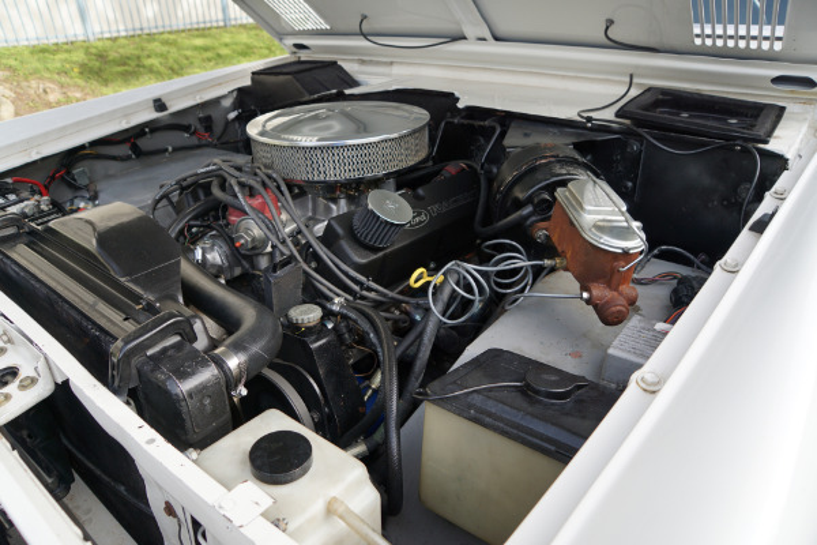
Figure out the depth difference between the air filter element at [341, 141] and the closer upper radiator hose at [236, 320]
About 8.5 in.

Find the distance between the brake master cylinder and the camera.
About 43.4 in.

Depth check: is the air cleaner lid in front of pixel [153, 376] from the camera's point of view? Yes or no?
No.

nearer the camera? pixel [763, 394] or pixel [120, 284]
Pixel [763, 394].

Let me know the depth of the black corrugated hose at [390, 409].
About 41.0 in.

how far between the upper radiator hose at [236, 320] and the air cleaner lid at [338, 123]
About 20.4 in.

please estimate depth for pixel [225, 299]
About 43.8 in.

